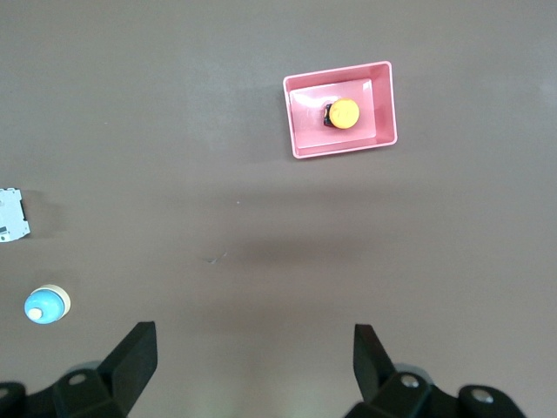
To set a cup down as far from the pink bin near x=366, y=83 as possible, which side of the image should it go on, left or right?
left
To back away from the pink bin near x=366, y=83, should the gripper move toward the right or left side of the image?
left
